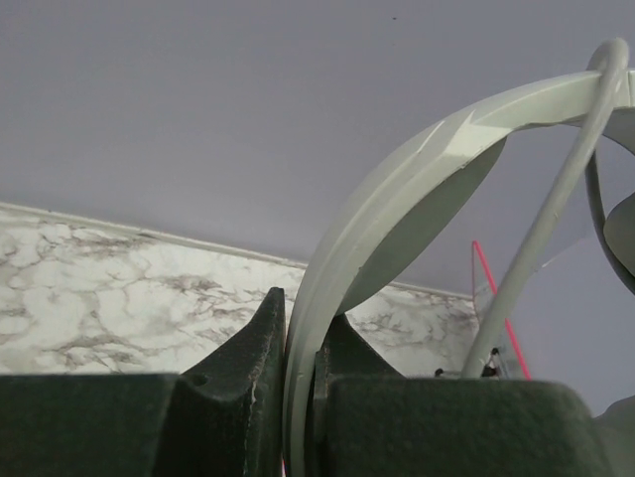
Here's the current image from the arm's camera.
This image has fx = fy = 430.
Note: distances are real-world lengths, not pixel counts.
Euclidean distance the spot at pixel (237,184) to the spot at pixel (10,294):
14.2 in
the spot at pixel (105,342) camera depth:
24.6 in
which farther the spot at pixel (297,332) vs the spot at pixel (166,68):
the spot at pixel (166,68)
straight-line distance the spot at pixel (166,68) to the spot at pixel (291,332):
20.6 in
